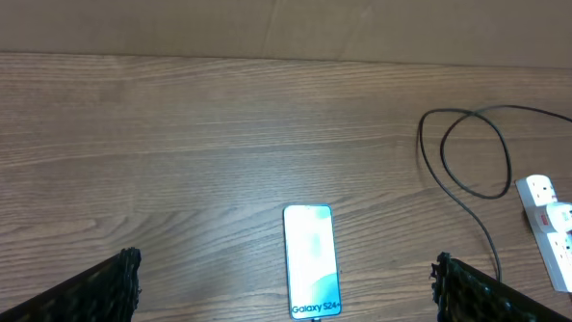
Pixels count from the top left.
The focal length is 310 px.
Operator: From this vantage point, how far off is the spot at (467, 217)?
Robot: 550 millimeters
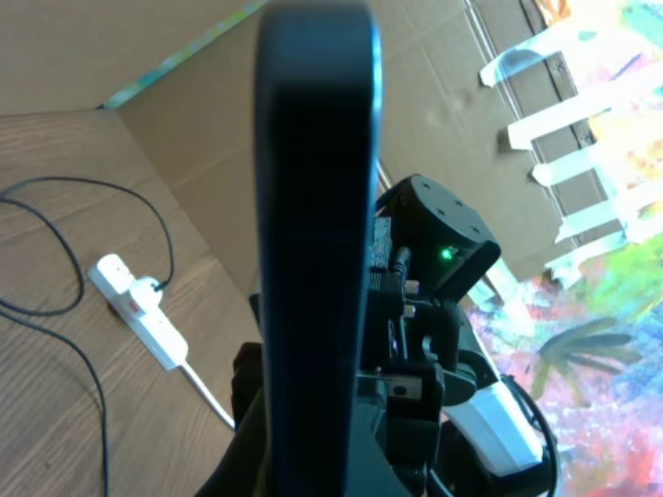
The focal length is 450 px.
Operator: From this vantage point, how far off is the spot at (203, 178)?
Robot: 1040 millimeters
